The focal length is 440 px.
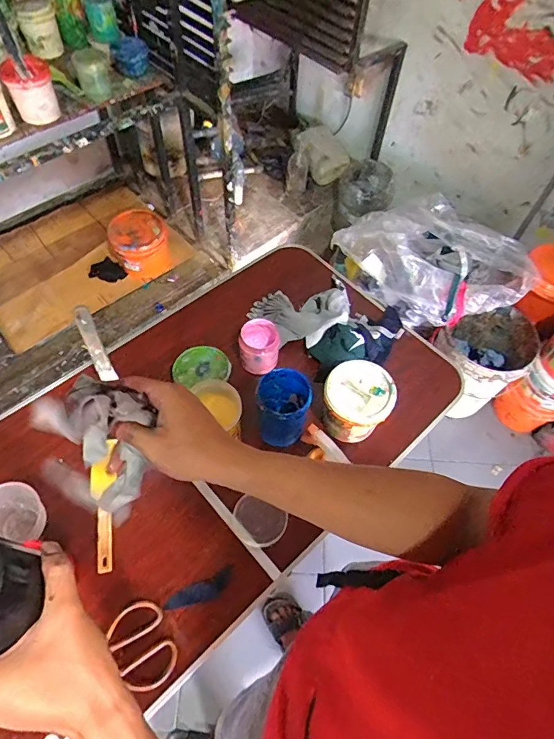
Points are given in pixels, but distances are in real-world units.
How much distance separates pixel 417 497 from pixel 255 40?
233.2 centimetres

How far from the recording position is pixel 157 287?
178.8cm

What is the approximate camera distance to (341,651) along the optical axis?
401 millimetres

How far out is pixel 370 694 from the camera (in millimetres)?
323

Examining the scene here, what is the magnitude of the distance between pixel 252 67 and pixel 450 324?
71.19 inches

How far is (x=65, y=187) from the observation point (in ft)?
7.003

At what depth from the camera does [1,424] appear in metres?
0.907

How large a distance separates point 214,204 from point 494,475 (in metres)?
1.619

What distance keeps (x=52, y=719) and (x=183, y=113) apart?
166.2 centimetres

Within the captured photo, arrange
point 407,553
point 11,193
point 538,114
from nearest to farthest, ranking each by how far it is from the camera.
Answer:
point 407,553 < point 538,114 < point 11,193

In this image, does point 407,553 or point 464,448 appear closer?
point 407,553

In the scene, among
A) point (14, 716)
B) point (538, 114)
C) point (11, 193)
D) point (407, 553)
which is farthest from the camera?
point (11, 193)

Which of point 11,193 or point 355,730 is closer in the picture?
point 355,730

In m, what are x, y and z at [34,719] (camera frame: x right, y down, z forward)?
(-0.165, 0.238, 0.298)

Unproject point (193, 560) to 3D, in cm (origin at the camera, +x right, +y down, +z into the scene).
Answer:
(-14.7, 33.6, 77.1)

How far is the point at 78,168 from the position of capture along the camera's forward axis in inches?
82.69

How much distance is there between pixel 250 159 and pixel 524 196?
1.170 metres

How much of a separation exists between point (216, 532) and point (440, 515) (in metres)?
0.481

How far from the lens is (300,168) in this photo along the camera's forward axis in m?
2.012

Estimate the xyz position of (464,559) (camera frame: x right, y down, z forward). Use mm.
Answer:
(154, 157, 361)

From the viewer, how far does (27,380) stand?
1562 mm

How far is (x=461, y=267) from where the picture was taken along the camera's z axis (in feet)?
4.910

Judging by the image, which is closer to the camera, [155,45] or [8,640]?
[8,640]
